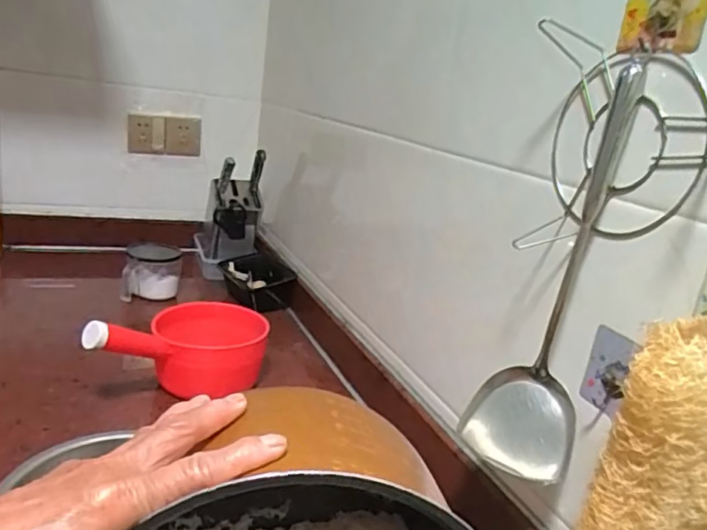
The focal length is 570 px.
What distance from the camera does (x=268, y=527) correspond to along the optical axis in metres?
0.399

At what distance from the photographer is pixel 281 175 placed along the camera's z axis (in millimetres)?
1494

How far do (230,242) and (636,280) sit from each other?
1.115 meters

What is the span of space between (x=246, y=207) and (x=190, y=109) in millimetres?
359

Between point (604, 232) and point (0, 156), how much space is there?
1.523 metres

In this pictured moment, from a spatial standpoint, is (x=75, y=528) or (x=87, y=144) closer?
(x=75, y=528)

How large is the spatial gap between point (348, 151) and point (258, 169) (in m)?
0.226

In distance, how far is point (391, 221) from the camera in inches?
59.77

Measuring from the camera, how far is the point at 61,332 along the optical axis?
1.004 meters

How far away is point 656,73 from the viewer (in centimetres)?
45.4

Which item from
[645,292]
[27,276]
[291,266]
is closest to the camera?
[645,292]

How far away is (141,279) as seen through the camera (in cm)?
122.1

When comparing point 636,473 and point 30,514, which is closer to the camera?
point 30,514

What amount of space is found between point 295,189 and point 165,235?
387mm

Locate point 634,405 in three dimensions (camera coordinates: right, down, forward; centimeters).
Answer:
(17.3, 8.7, 35.2)

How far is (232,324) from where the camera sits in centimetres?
94.1

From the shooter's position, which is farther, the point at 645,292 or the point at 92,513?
the point at 645,292

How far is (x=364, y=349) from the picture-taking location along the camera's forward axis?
36.73 inches

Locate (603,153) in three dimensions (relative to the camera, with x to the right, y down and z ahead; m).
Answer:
(0.210, -0.094, 0.480)

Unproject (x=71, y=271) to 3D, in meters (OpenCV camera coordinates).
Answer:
(-0.757, 0.017, 1.532)

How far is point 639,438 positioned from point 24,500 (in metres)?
0.339

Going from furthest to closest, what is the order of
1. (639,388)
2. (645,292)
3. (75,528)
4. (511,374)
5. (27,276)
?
(27,276) → (511,374) → (645,292) → (639,388) → (75,528)

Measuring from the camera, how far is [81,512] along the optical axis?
8.92 inches
